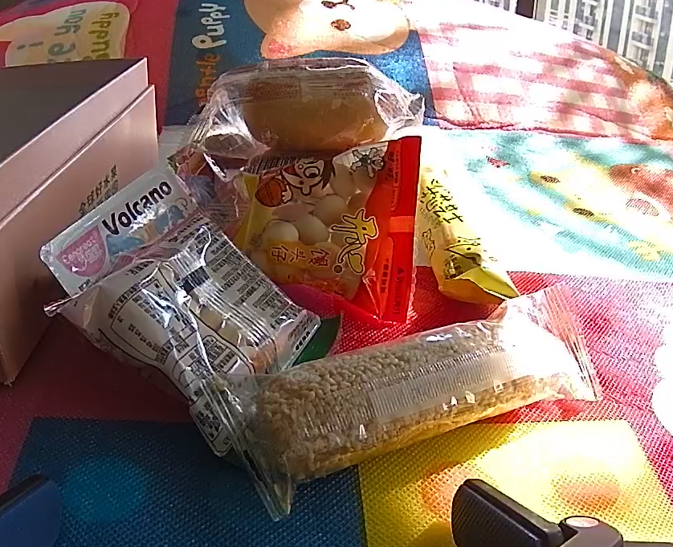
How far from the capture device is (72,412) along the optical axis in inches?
6.66

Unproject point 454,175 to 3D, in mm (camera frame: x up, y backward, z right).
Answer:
(61, -365, 73)

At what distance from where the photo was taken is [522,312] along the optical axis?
20.0cm

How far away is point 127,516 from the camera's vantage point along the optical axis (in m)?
0.140

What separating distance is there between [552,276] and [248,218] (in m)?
0.142

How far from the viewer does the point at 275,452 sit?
0.485 feet

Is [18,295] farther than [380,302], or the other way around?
[380,302]

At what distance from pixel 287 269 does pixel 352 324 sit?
32mm

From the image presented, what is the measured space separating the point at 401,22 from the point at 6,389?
1.435ft

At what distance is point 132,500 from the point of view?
0.144 metres

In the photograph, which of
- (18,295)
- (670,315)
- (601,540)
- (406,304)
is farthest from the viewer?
(670,315)

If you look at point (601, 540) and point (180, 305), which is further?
point (180, 305)

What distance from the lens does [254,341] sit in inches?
7.24

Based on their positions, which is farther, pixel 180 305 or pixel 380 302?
pixel 380 302

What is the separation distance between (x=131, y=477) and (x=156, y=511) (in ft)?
0.046

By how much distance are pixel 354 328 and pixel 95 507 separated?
11.3 centimetres

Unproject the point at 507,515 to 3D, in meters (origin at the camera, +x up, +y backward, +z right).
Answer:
(-0.044, -0.103, 0.033)

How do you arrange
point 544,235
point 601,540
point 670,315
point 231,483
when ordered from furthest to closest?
point 544,235 > point 670,315 > point 231,483 > point 601,540

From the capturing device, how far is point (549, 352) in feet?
0.619

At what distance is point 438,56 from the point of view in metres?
0.469

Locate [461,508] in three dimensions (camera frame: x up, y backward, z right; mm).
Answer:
(-51, -123, 29)

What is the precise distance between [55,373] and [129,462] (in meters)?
0.049

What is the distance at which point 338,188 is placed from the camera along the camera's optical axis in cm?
23.1
